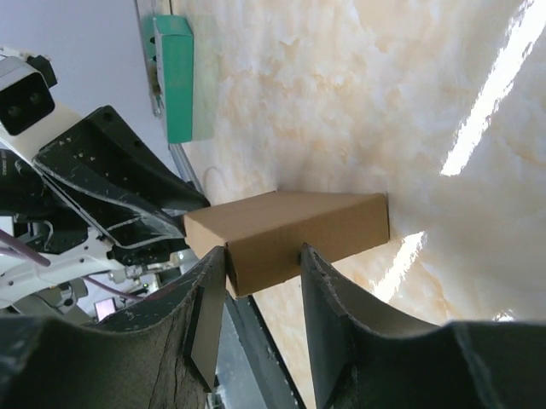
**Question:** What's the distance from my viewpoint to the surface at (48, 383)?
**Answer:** Roughly 3.2 cm.

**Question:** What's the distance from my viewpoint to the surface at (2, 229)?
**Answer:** Roughly 37.3 cm.

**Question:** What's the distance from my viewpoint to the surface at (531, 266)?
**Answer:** Roughly 11.1 cm.

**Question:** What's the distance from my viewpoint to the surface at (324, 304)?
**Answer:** Roughly 8.8 cm.

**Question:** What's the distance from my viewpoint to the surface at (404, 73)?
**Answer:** Roughly 14.1 cm.

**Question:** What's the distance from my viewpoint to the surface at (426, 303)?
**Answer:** Roughly 15.8 cm.

